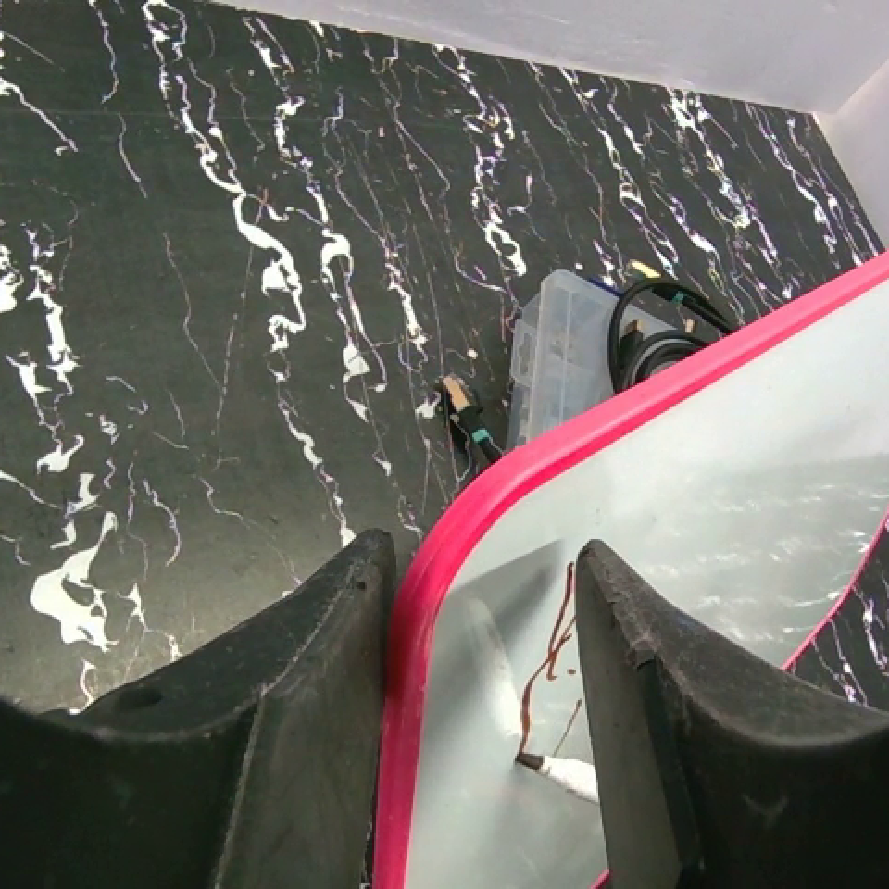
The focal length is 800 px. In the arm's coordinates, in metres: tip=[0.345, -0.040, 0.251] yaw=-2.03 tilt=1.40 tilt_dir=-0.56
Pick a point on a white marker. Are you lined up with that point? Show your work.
White marker: at (571, 773)
Going straight down, the gripper lands at: (482, 547)
Error right in the image ≈ 0.070 m
Error up in the image ≈ -0.028 m
Image right, in the arm's axes = (cos(yaw), sin(yaw)) = (cos(-2.03), sin(-2.03)) = (-0.443, -0.896)
Image up, in the arm's axes = (-sin(yaw), cos(yaw)) = (0.896, -0.443)
Move = error right * image right + error up * image up = 0.070 * (-0.443, -0.896) + (-0.028) * (0.896, -0.443) = (-0.056, -0.050) m
Goal = tip + move = (0.345, -0.040) + (-0.056, -0.050) = (0.289, -0.090) m
Length of the move = sqrt((-0.056)^2 + (-0.050)^2) = 0.075 m
Lined up (within 0.02 m)? 0.075 >= 0.02, so no
